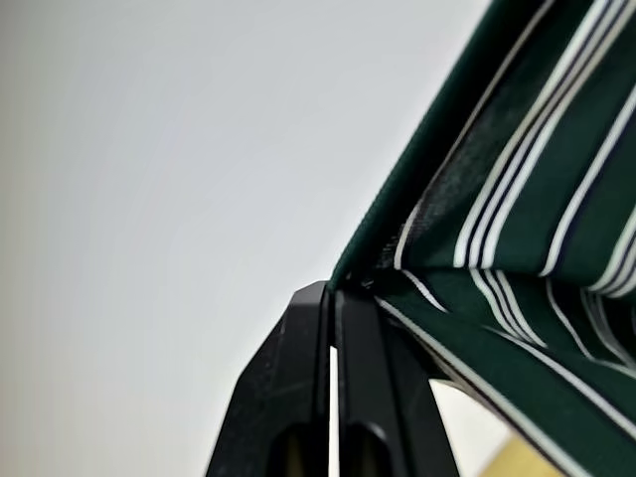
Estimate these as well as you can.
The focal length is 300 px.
depth from camera for the surface at <545, 431>
(Unit: cm)
Answer:
6.1
Which is farther away in this picture, the surface at <582, 462> or the surface at <416, 316>?
Answer:
surface at <416, 316>
dist the surface at <313, 346> to the surface at <254, 363>? (Unit: cm)
Answer:
1.3
Looking at this photo, what's the depth of the surface at <428, 347>? (Unit: cm)
Answer:
7.4
How much distance lies between the surface at <416, 316> and the surface at <283, 346>, point to point? (Unit: cm)
Answer:
3.8
how far apart the surface at <428, 347> and the surface at <582, 462>
(Unit: cm)
Answer:
3.4
